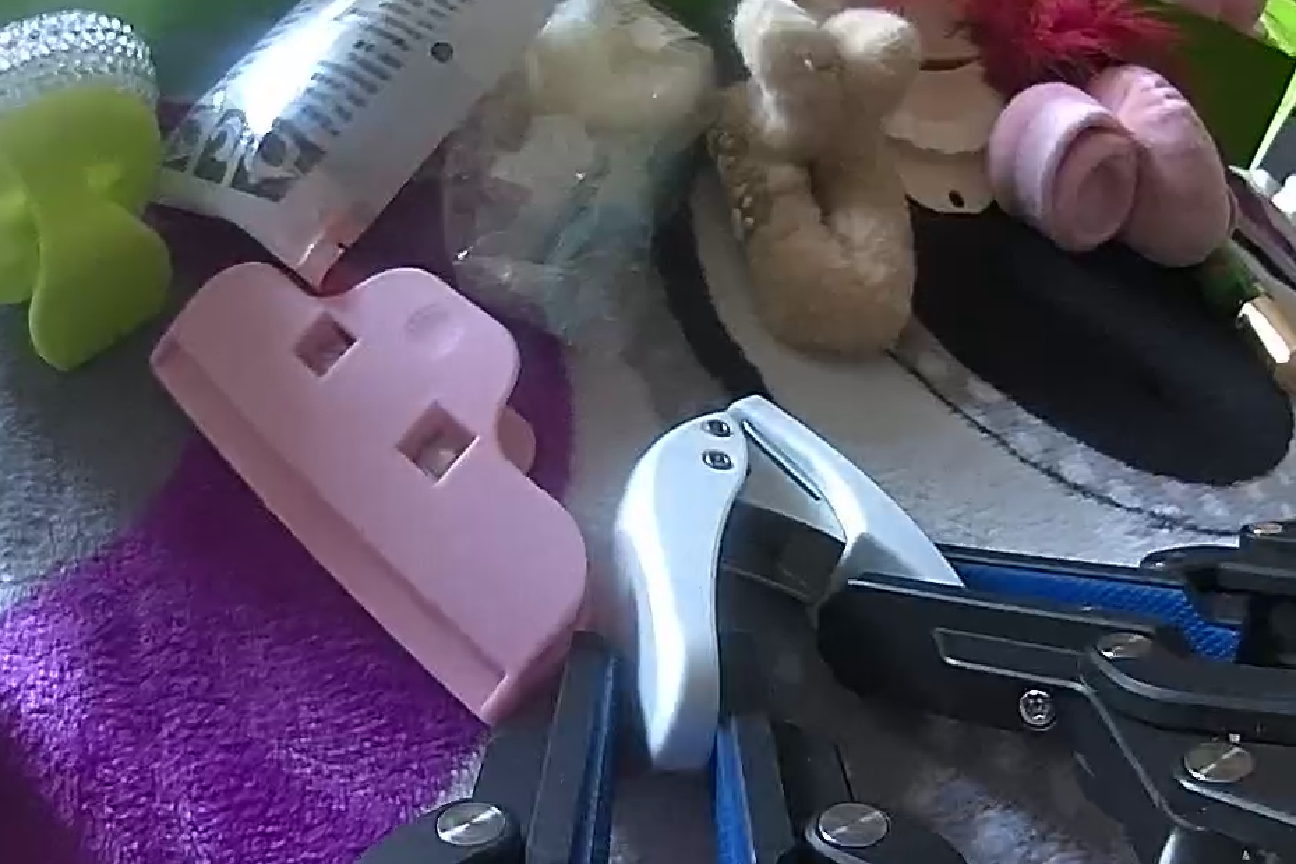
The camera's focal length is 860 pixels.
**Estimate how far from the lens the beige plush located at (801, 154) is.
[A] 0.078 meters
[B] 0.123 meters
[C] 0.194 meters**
[C]

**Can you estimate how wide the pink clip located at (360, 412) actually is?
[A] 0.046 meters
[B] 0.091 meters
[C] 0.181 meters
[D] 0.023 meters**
[A]

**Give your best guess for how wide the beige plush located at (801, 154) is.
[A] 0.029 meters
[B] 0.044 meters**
[B]

